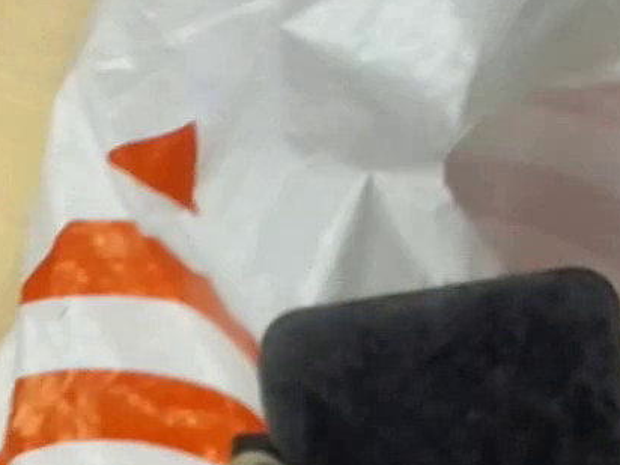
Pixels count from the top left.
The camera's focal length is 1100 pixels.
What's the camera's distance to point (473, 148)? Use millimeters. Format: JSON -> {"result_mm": 426}
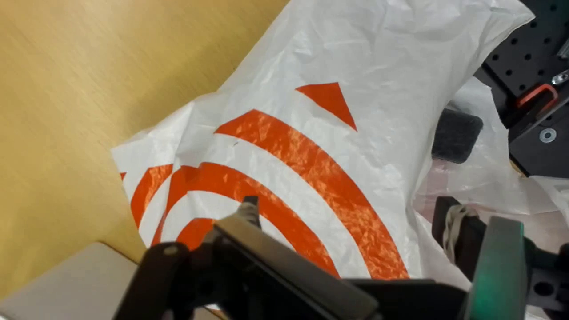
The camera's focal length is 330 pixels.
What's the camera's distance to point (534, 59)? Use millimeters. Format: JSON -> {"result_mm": 393}
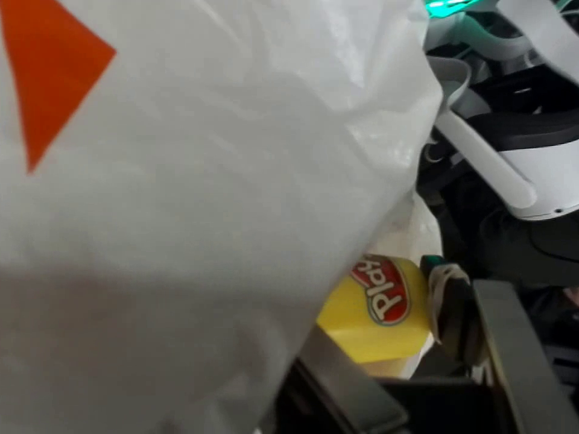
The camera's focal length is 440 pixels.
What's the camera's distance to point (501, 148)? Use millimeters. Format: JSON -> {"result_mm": 404}
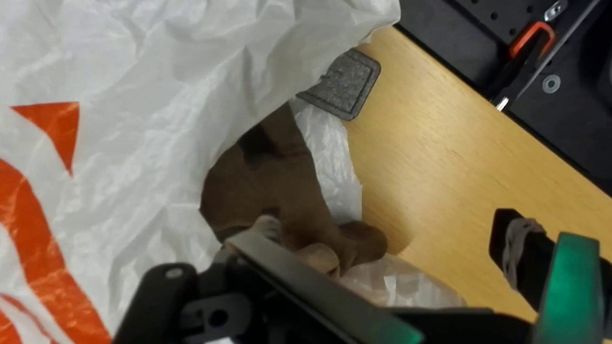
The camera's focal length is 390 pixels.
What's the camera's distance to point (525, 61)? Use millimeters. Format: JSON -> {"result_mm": 367}
